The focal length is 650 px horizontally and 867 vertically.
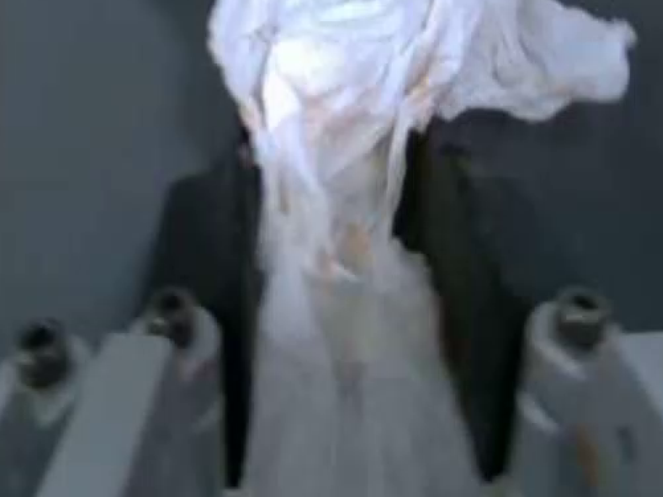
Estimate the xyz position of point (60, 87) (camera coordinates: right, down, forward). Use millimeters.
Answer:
(-60, -27, 136)

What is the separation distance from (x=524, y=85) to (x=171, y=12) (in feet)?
0.262

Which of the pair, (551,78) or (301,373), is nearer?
(301,373)

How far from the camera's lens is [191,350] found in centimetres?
8.3

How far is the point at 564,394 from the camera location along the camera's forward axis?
0.277ft

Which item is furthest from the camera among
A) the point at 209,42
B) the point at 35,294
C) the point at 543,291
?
the point at 209,42

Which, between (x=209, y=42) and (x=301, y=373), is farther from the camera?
(x=209, y=42)

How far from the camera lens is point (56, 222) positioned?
0.122m

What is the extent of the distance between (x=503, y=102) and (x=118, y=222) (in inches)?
3.12

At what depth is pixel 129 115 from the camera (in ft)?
0.439

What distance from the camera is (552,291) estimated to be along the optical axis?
0.301 feet

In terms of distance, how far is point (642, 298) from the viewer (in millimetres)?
122

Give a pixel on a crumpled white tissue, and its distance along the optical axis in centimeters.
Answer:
[388,7], 12.8 centimeters

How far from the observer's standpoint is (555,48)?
135 mm

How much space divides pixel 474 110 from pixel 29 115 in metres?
0.094

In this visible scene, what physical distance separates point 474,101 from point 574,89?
22mm

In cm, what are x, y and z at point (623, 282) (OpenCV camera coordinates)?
(5.3, 0.4, 12.3)

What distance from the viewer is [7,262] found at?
119 millimetres
